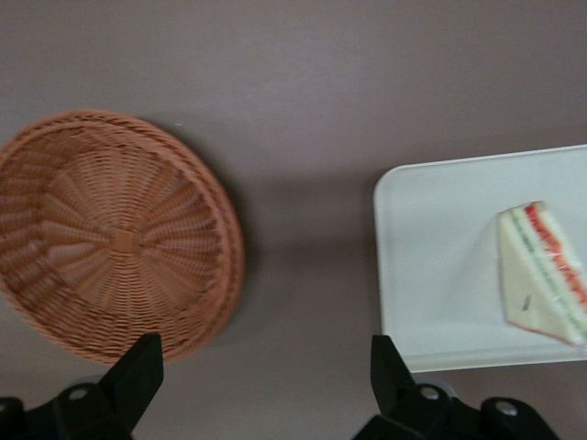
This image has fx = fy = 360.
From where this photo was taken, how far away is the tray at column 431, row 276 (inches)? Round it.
17
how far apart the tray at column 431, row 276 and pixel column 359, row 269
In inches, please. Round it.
3
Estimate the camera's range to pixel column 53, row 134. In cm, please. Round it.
35
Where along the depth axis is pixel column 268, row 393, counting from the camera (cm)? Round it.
49
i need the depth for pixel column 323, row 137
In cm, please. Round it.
39
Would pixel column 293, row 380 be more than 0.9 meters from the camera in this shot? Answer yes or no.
No
